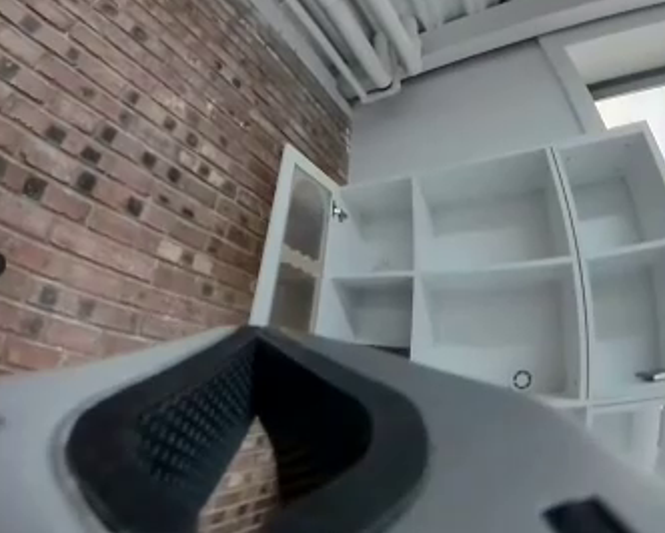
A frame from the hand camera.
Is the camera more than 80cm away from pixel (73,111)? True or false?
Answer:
false
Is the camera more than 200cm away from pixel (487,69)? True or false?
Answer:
false
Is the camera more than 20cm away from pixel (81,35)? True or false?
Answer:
true
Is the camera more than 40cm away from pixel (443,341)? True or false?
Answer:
true
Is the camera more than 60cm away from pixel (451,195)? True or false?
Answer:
true
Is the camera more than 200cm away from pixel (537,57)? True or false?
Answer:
false
